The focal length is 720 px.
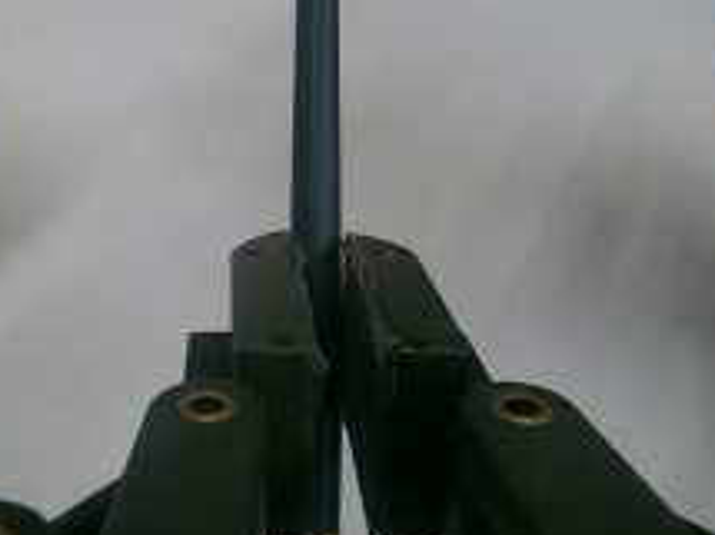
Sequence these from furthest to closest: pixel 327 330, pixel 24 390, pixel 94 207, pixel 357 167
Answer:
1. pixel 357 167
2. pixel 94 207
3. pixel 24 390
4. pixel 327 330

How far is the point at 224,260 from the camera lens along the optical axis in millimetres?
222

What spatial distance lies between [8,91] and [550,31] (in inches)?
10.46

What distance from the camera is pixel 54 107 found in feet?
0.786

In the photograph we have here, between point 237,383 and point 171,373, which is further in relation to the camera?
point 171,373

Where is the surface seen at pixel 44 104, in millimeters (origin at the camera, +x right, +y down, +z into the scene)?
(-109, -57, 240)

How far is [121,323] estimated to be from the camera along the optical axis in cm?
19.5

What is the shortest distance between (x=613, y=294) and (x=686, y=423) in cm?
5.1

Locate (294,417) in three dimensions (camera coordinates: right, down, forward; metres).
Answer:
(-0.007, 0.016, 0.079)

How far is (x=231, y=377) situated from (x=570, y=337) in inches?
7.26

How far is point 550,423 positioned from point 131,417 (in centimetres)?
13.1

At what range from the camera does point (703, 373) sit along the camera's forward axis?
260mm

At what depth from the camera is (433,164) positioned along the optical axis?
28.6cm

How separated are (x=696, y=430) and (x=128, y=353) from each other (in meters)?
0.177

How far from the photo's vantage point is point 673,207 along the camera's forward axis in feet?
1.042

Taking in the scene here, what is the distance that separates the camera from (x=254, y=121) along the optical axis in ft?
0.882

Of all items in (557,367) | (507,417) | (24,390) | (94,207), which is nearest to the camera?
(507,417)

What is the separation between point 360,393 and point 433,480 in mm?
13

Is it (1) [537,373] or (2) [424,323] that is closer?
(2) [424,323]

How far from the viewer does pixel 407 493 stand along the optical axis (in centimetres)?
8.3

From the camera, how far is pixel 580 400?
0.233m

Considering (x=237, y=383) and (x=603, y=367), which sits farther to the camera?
(x=603, y=367)

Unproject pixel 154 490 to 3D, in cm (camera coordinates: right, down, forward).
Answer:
(-1.8, 1.9, 6.1)
